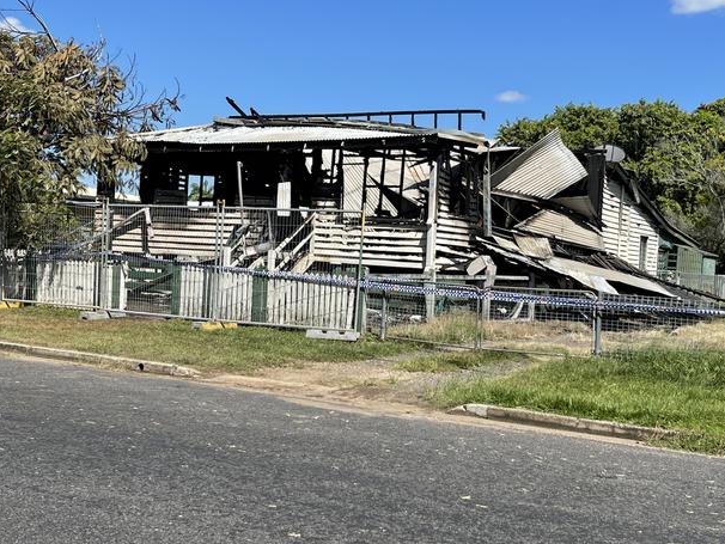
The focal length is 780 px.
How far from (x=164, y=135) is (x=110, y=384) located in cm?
1453

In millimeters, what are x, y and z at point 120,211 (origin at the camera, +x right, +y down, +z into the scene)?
(-6537, -1646, 21138)

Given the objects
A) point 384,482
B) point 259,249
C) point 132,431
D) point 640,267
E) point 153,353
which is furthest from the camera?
point 640,267

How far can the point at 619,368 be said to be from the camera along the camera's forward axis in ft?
37.4

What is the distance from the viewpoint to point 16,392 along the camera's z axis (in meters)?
8.79

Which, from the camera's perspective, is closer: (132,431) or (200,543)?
(200,543)

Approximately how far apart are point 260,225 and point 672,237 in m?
21.7

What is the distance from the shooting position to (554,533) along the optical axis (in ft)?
15.7

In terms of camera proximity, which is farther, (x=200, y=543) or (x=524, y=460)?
(x=524, y=460)

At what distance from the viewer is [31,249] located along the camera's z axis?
1885 cm

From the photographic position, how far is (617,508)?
5438mm

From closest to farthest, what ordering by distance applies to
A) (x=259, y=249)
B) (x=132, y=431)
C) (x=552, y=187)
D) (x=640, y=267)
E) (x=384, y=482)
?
(x=384, y=482), (x=132, y=431), (x=259, y=249), (x=552, y=187), (x=640, y=267)

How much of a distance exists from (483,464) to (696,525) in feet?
6.11

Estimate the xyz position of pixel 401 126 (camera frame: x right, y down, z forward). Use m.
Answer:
(1.10, -4.13, 22.12)

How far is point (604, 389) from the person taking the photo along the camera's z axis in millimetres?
10018

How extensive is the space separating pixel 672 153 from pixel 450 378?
35869 mm

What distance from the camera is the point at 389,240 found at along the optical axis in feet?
67.1

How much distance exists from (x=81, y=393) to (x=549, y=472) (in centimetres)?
544

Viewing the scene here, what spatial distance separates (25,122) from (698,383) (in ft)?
51.0

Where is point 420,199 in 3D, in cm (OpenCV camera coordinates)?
(175, -221, 2363)

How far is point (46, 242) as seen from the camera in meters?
18.8

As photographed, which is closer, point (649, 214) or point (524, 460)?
point (524, 460)

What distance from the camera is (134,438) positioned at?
6788mm
